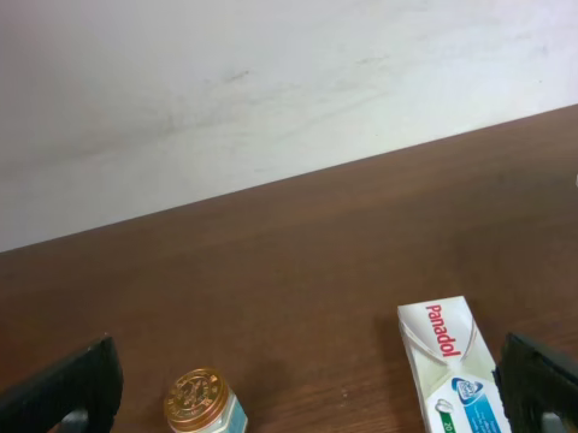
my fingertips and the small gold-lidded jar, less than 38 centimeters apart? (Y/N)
Y

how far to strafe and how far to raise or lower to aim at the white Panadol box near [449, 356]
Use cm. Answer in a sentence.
You'd go 8.8 centimeters to the right and 11.8 centimeters down.

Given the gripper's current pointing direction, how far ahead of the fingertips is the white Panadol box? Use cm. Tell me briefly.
11.5 centimeters in the pointing direction.

